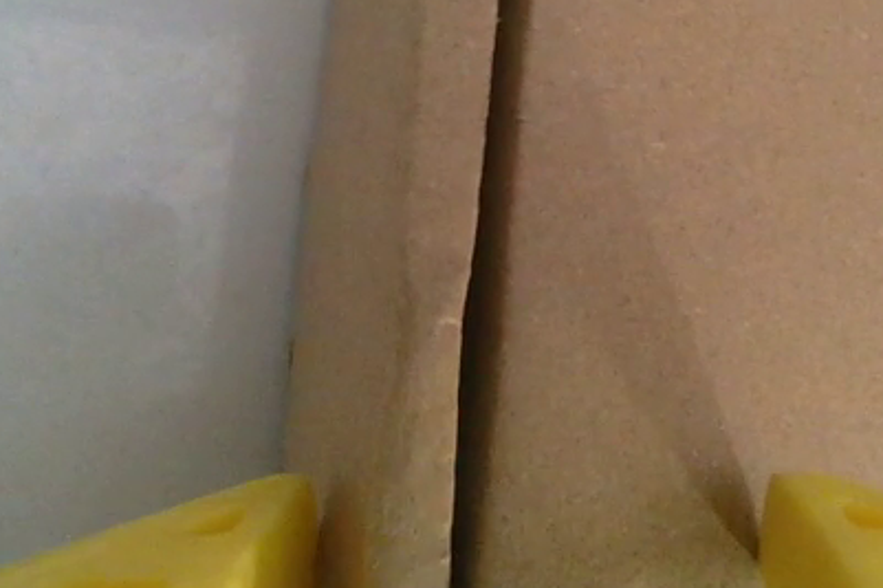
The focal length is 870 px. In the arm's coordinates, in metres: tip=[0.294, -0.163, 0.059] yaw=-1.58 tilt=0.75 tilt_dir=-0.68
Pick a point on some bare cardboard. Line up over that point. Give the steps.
Bare cardboard: at (393, 170)
Spot straight below the gripper: (544, 519)
Error right in the image ≈ -0.018 m
Error up in the image ≈ 0.036 m
Image right, in the arm's axes = (cos(yaw), sin(yaw)) = (cos(-1.58), sin(-1.58)) = (-0.009, -1.000)
Image up, in the arm's axes = (-sin(yaw), cos(yaw)) = (1.000, -0.009)
Move = error right × image right + error up × image up = -0.018 × (-0.009, -1.000) + 0.036 × (1.000, -0.009) = (0.036, 0.018) m
New position = tip + move = (0.294, -0.163) + (0.036, 0.018) = (0.330, -0.145) m
Distance to move = √(0.036² + 0.018²) = 0.040 m
Already lined up (within 0.02 m)? 0.040 ≥ 0.02, so no
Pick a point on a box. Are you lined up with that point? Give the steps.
Box: at (765, 133)
Spot straight below the gripper: (544, 519)
Error right in the image ≈ 0.027 m
Error up in the image ≈ 0.043 m
Image right, in the arm's axes = (cos(yaw), sin(yaw)) = (cos(-1.58), sin(-1.58)) = (-0.009, -1.000)
Image up, in the arm's axes = (-sin(yaw), cos(yaw)) = (1.000, -0.009)
Move = error right × image right + error up × image up = 0.027 × (-0.009, -1.000) + 0.043 × (1.000, -0.009) = (0.043, -0.027) m
New position = tip + move = (0.294, -0.163) + (0.043, -0.027) = (0.337, -0.190) m
Distance to move = √(0.043² + (-0.027)²) = 0.051 m
Lined up (within 0.02 m)? 0.051 ≥ 0.02, so no
